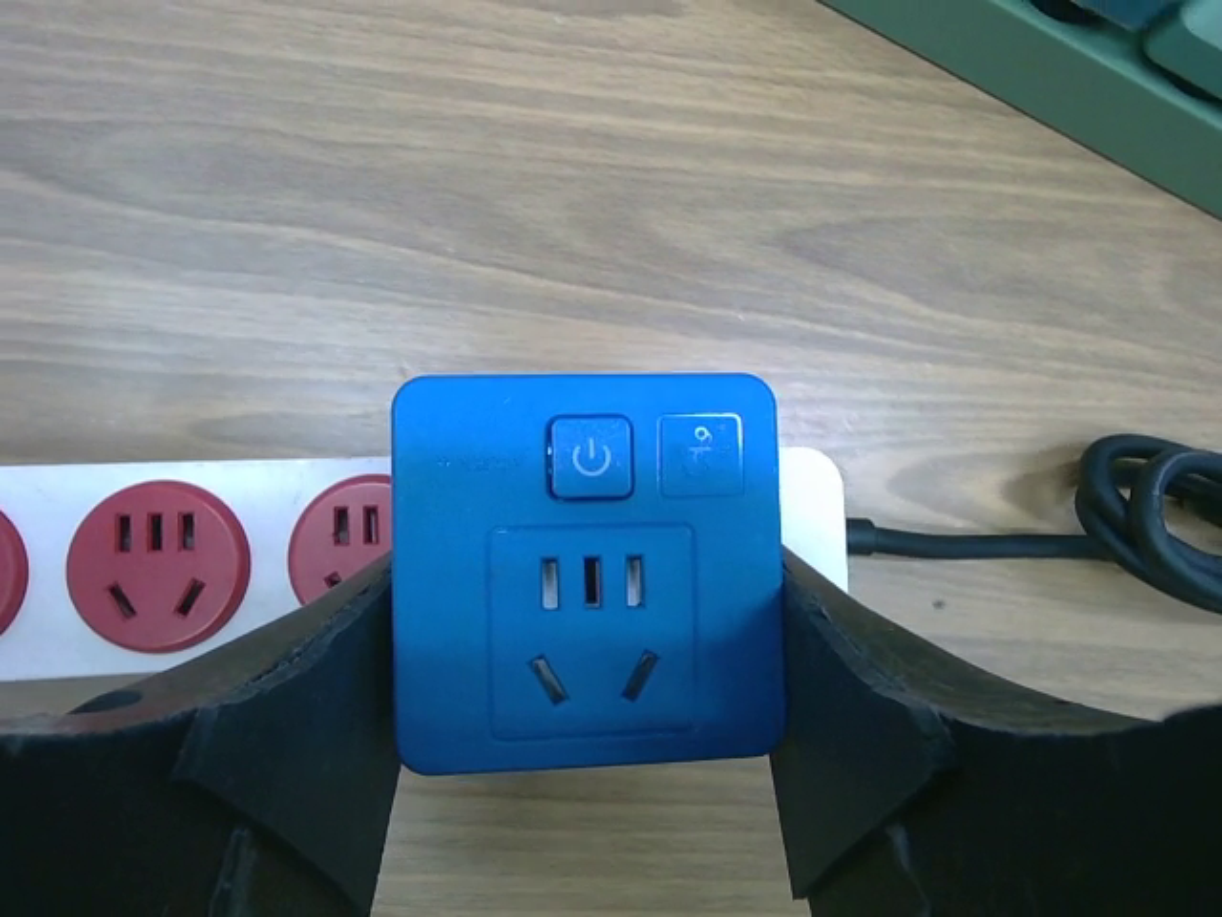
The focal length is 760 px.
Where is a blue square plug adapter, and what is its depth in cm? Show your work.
Pixel: (587, 562)
Edges: (584, 374), (590, 764)
Size in the image = √((590 - 584)² + (764 - 374)²) = 390 px
Real size ≈ 6.0 cm
Depth = focal length · real size / size in the image = 760 · 6.0 / 390 = 11.7 cm
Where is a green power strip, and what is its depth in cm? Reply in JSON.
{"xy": [1083, 77], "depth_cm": 21.2}
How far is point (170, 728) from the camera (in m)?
0.06
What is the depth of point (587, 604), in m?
0.12
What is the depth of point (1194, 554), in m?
0.21
